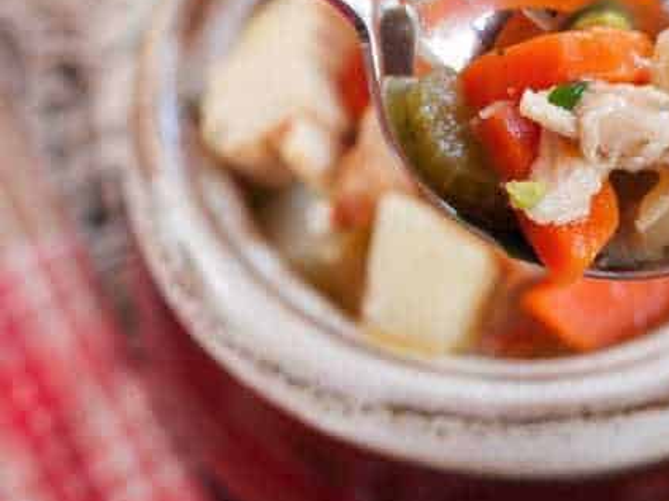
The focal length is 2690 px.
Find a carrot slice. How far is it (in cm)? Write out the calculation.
Location: (557, 64)
Edge pixels: (462, 81), (650, 46)
Span in the image = √((650 − 462)² + (81 − 46)²) = 191 px
Actual span ≈ 2.7 cm
Distance from the camera = focal length × actual span ÷ span in the image = 2690 × 2.7 ÷ 191 = 38.0 cm
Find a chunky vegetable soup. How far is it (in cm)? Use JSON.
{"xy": [525, 119], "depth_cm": 37.3}
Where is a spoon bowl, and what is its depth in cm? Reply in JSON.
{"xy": [474, 29], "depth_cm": 39.2}
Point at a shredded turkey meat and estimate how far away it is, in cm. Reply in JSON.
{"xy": [620, 148], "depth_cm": 36.3}
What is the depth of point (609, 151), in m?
0.363
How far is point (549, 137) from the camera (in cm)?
36.8
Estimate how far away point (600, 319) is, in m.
0.396
